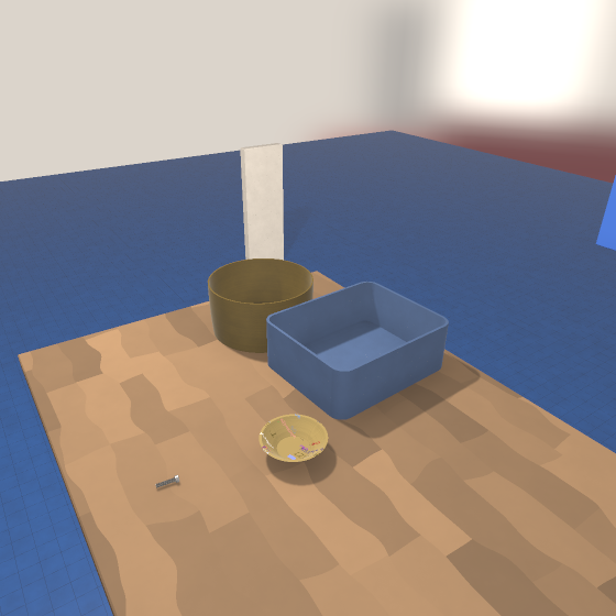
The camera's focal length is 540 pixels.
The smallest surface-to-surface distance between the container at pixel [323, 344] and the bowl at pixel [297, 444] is 2 inches.
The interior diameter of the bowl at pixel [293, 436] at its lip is 3 inches.
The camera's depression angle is 29°.
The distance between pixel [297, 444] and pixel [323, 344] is 11 inches.
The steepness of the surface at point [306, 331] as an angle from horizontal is 90°.
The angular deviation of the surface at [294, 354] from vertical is 0°.
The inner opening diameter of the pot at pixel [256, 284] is 8 inches.
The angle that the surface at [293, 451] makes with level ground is 0°.
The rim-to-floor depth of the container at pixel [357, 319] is 3 inches.
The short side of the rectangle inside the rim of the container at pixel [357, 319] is 8 inches.
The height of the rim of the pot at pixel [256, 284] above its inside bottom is 4 inches.
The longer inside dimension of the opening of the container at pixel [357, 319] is 9 inches.
